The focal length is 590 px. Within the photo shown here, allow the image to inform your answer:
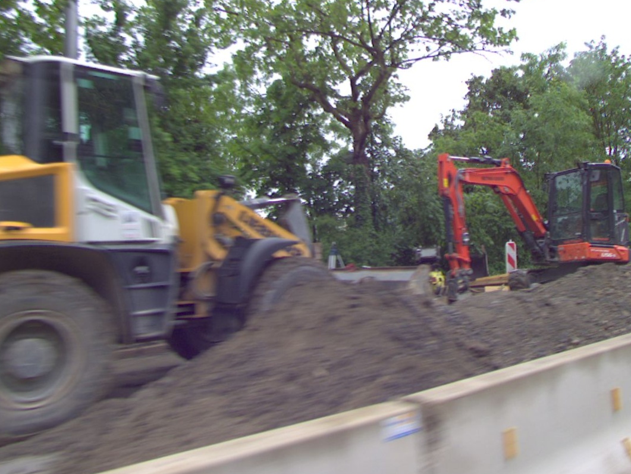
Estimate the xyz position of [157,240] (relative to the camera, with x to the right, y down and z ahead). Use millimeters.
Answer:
(-1483, 31, 5590)

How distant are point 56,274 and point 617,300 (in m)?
5.03

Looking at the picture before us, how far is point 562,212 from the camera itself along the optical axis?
12037mm

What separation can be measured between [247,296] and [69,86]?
96.9 inches

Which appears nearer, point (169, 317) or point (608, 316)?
point (608, 316)

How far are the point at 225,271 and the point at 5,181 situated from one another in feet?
7.14

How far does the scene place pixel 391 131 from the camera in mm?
21438

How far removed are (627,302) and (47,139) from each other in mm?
5615

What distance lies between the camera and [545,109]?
21.5 metres

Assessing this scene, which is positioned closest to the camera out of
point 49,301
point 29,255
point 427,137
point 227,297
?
point 49,301

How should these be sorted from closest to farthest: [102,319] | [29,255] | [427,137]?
1. [29,255]
2. [102,319]
3. [427,137]

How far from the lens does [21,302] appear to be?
4.45 meters

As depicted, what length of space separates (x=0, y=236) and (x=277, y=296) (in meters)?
2.30

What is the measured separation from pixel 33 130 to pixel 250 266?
2624mm

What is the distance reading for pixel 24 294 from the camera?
4.49 m

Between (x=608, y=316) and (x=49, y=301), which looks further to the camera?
(x=608, y=316)

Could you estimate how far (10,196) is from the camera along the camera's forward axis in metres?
5.33

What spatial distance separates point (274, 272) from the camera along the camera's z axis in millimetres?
5935

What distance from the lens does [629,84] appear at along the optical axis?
3287 centimetres

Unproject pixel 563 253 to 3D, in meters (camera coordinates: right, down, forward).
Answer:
(5.00, 0.33, 11.77)

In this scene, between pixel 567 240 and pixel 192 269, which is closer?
pixel 192 269

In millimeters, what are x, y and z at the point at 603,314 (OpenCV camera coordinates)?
(2604, 673, 5270)

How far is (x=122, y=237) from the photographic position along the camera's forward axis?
17.5 feet
